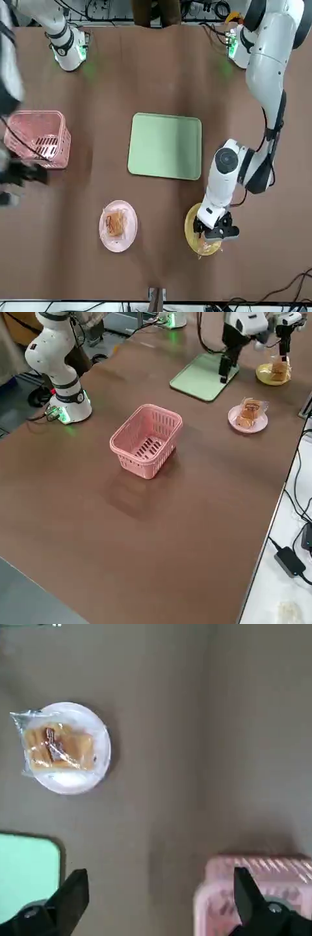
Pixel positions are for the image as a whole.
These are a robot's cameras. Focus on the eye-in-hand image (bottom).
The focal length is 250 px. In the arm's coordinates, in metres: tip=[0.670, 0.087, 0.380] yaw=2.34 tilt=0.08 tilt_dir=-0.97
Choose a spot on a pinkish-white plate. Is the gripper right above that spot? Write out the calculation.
Pinkish-white plate: at (69, 783)
Spot straight below the gripper: (188, 789)
Gap right in the picture ≈ -0.251 m
Gap up in the picture ≈ 0.015 m
Picture right, in the arm's axes = (cos(yaw), sin(yaw)) = (cos(2.34), sin(2.34)) = (-0.696, 0.718)
Picture up, in the arm's axes = (-sin(yaw), cos(yaw)) = (-0.718, -0.696)
Move = gap right · picture right + gap up · picture up = -0.251 · (-0.696, 0.718) + 0.015 · (-0.718, -0.696) = (0.164, -0.191) m
Goal = tip + move = (0.670, 0.087) + (0.164, -0.191) = (0.834, -0.104) m
Distance to move = √(0.164² + (-0.191)²) = 0.252 m
Lined up (within 0.02 m)? 0.252 ≥ 0.02, so no
